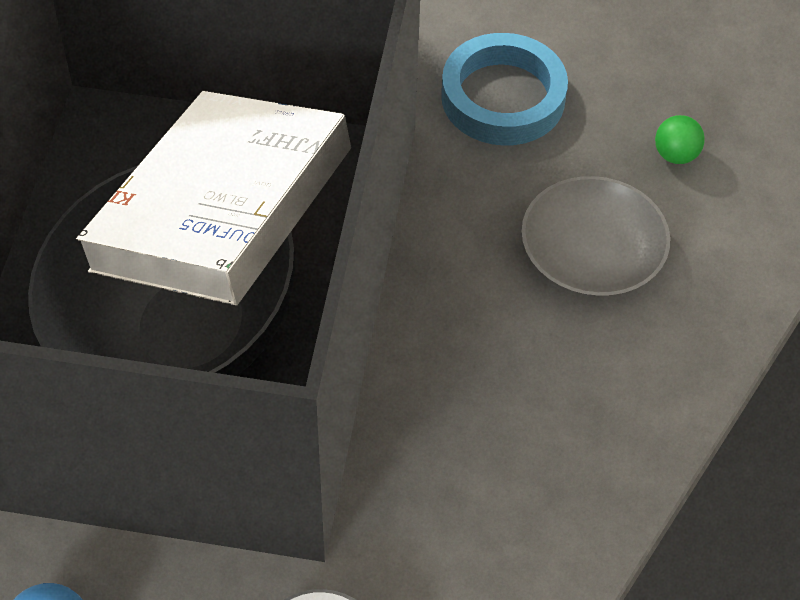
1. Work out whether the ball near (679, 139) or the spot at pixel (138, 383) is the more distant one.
the ball near (679, 139)
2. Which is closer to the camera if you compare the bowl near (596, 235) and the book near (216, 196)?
the book
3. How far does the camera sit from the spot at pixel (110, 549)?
about 3.6 feet
